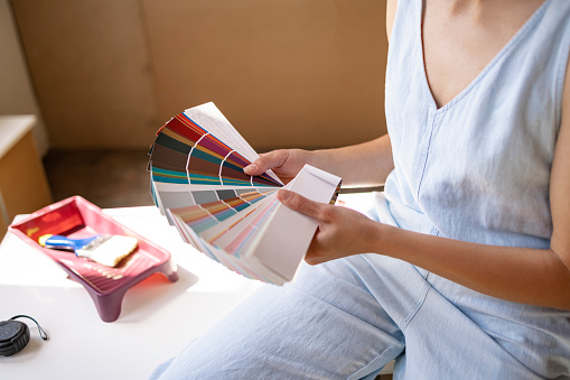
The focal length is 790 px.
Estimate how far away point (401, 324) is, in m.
1.095
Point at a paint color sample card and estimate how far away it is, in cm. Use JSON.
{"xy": [232, 197], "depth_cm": 106.7}
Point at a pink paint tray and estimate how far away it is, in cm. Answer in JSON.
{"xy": [89, 270], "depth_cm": 129.1}
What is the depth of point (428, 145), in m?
1.069
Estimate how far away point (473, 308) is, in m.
1.073
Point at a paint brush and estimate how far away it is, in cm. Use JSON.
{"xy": [93, 247], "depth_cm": 133.0}
